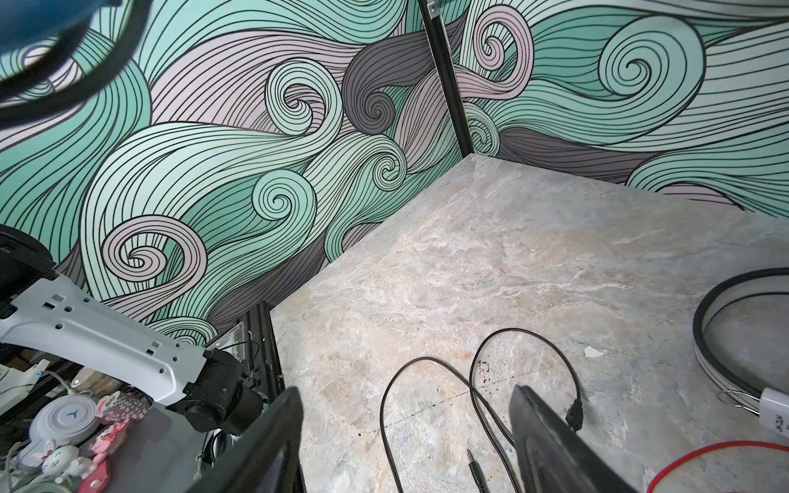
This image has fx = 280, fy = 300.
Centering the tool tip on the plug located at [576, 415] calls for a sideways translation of 19.6 centimeters right.
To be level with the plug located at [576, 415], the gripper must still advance 13.6 centimeters.
